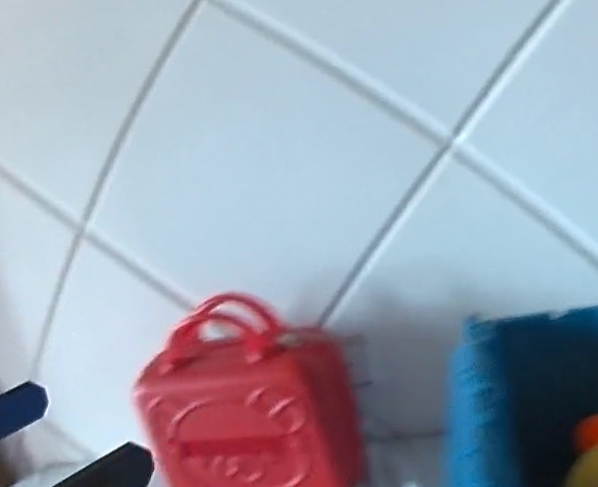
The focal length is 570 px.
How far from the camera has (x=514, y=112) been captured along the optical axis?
717 mm

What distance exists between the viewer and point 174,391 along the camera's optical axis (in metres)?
0.72

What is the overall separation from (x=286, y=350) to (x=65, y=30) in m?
0.64

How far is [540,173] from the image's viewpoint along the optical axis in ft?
2.38

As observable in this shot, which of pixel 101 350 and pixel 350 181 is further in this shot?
pixel 101 350

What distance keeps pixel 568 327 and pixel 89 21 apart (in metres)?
0.82

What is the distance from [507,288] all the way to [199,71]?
549mm

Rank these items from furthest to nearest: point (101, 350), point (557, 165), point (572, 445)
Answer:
point (101, 350)
point (557, 165)
point (572, 445)

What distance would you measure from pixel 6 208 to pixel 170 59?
1.353 feet

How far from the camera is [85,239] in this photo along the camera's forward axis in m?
0.92

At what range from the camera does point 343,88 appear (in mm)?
768

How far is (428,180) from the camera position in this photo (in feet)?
2.52

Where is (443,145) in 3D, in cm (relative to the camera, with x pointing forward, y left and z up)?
(75.1, -19.1, 13.7)

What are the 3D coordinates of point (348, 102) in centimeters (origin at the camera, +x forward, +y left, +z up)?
(77.0, -6.3, 19.5)

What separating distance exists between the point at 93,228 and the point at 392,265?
19.44 inches

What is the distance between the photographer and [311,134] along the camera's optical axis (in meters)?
0.79

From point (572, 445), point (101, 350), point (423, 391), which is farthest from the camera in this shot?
point (101, 350)

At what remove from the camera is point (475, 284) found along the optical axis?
0.78 m

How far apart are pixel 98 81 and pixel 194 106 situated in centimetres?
18.1

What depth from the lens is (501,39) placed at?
2.294 feet

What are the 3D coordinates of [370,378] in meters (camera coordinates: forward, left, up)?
(0.855, -0.110, -0.208)

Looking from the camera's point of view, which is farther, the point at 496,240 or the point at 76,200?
the point at 76,200

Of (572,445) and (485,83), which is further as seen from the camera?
(485,83)
